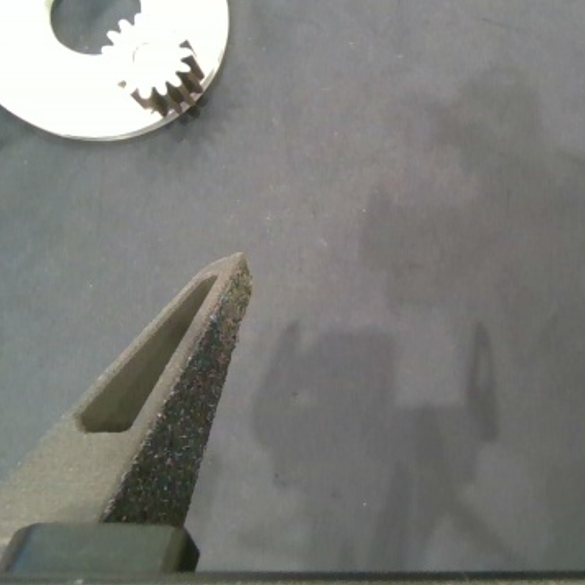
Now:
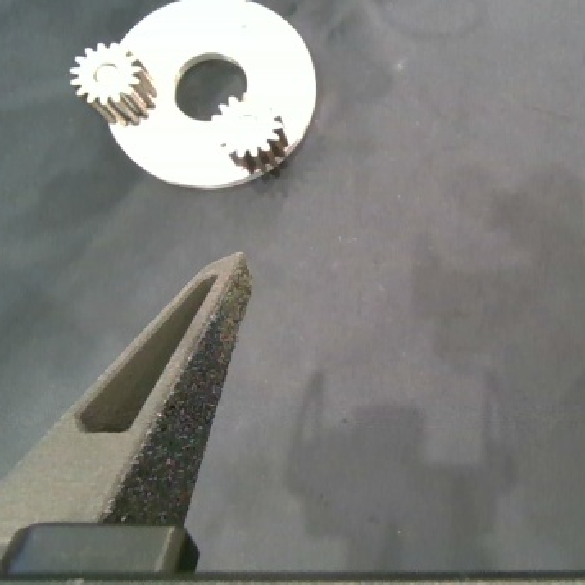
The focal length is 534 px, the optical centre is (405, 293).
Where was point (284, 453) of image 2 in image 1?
[229, 434]
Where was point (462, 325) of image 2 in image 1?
[418, 277]
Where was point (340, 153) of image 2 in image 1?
[261, 84]
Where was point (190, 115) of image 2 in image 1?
[74, 48]
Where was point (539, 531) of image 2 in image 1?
[511, 489]
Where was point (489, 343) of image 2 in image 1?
[448, 295]
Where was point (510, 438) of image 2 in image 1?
[476, 396]
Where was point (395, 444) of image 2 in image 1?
[353, 414]
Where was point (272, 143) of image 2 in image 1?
[183, 76]
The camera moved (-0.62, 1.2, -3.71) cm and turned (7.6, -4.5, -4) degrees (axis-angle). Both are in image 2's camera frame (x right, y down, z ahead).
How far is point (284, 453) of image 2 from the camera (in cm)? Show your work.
Same point in image 1: (229, 434)
Lens distortion: small
With the camera's turn undone = (229, 434) rotated by (-7.6, 4.5, 4) degrees = (256, 497)
Shift in y = 497 - 453 = 44 px
Pixels from centre = 497 - 293 = 204 px
Depth = (focal length * move down - pixels from centre * move ahead) / shift = (534 * 1.2 - 204 * (-3.71)) / 44 = (640.8 - (-756.84)) / 44 = 1397.64 / 44 = 31.8 cm
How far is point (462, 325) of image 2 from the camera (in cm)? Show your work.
Same point in image 1: (418, 277)
Lens distortion: small
With the camera's turn undone = (418, 277) rotated by (-7.6, 4.5, 4) degrees = (459, 351)
Shift in y = 351 - 325 = 26 px
Pixels from centre = 351 - 293 = 58 px
Depth = (focal length * move down - pixels from centre * move ahead) / shift = (534 * 1.2 - 58 * (-3.71)) / 26 = (640.8 - (-215.18)) / 26 = 855.98 / 26 = 32.9 cm
